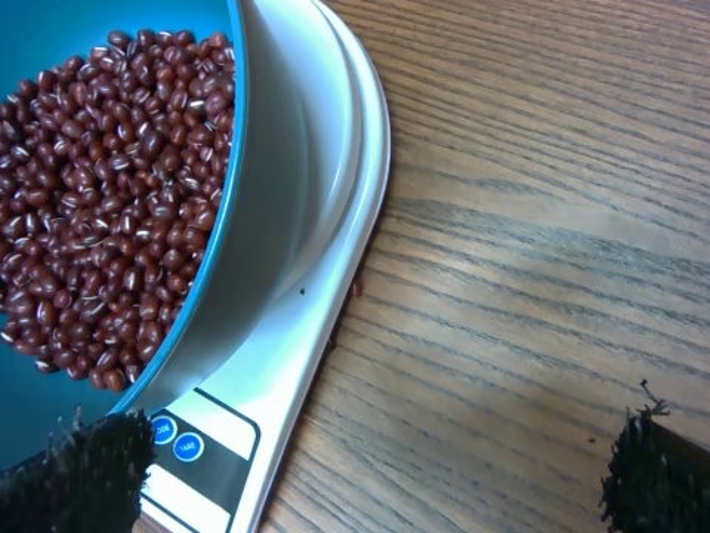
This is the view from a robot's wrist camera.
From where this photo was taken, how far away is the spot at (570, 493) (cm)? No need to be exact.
Roughly 16 centimetres.

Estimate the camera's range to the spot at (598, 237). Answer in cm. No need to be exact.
Roughly 16 centimetres.

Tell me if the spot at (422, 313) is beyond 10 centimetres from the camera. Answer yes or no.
Yes.

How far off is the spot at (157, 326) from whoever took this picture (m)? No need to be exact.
Roughly 0.16 metres.

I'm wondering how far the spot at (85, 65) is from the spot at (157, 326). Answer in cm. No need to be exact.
Roughly 10 centimetres.

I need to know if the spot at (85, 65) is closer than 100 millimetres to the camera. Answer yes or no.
No.

